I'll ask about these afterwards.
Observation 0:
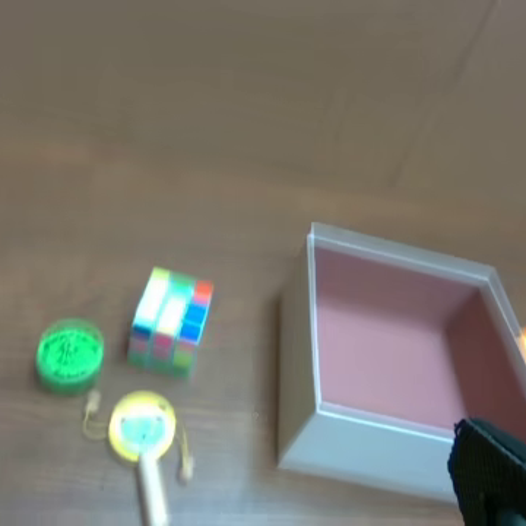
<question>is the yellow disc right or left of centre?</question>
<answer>left</answer>
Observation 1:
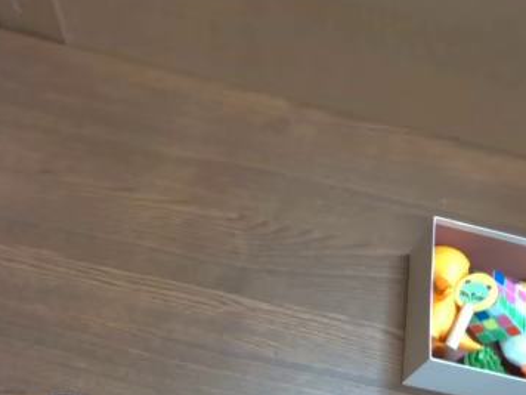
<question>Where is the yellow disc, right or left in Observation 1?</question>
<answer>right</answer>
